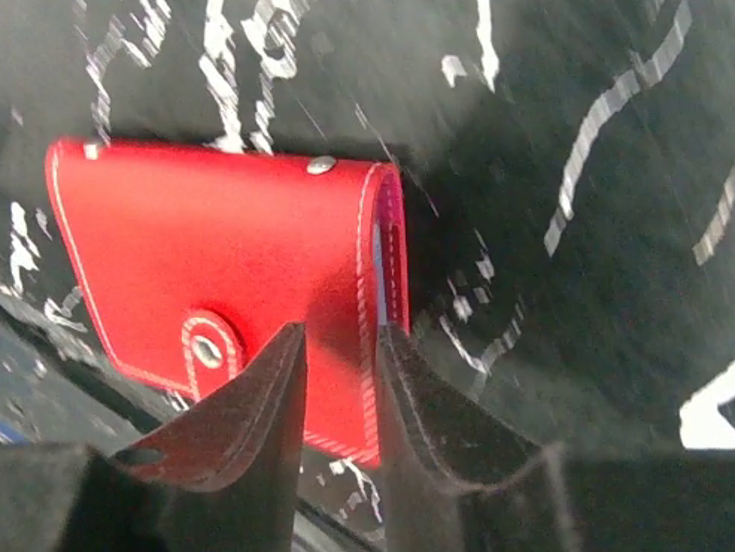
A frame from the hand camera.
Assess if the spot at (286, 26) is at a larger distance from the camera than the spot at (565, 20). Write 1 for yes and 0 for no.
1

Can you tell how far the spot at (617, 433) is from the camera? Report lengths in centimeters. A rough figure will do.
16 cm

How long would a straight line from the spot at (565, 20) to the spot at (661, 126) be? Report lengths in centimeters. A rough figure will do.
3 cm

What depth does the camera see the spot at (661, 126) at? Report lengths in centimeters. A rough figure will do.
12 cm

